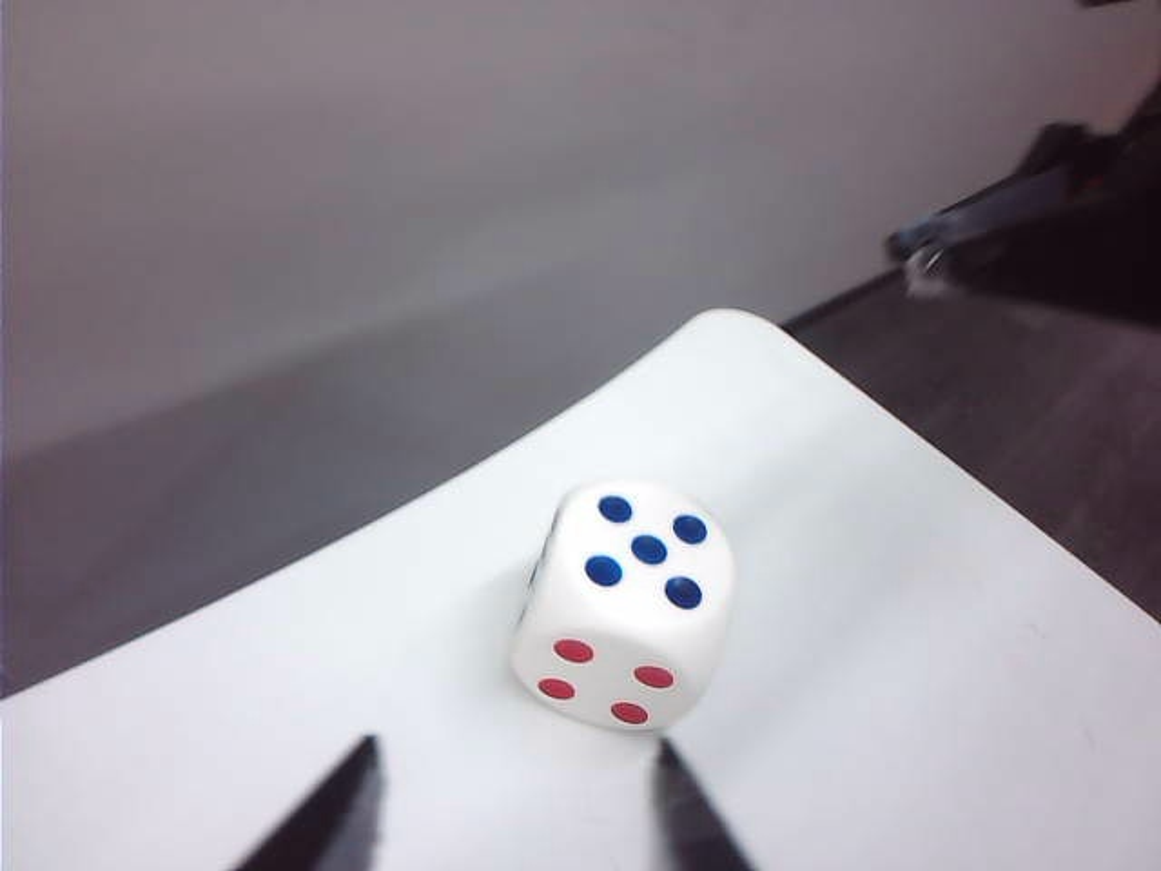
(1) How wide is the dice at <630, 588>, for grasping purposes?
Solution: About 8.2 cm across.
